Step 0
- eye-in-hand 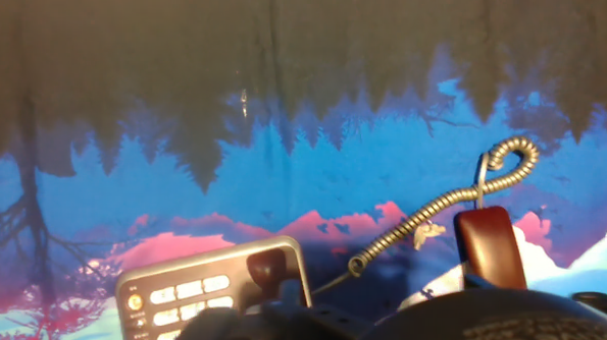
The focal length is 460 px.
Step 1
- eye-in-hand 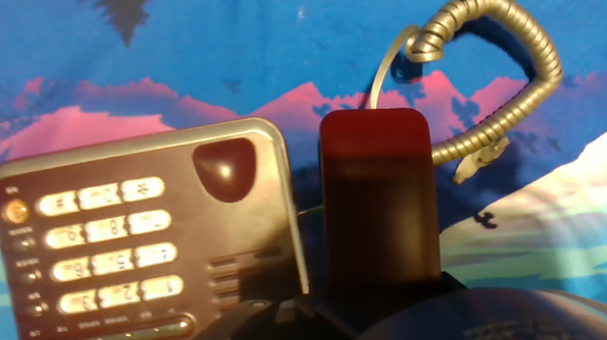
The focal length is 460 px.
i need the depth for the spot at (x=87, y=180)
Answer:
9.9 in.
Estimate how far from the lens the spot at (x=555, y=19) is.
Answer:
10.6 in.
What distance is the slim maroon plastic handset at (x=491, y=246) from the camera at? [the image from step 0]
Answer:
17.1 in.
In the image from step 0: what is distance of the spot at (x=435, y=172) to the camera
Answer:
17.9 in.
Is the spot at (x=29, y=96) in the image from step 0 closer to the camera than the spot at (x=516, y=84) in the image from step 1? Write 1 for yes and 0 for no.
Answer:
0
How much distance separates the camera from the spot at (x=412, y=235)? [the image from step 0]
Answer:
17.9 in.
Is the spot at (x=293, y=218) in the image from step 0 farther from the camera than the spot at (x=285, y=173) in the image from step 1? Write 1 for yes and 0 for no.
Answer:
1
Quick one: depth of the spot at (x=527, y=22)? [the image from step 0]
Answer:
18.1 in.
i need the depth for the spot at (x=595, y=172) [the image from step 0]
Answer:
18.5 in.
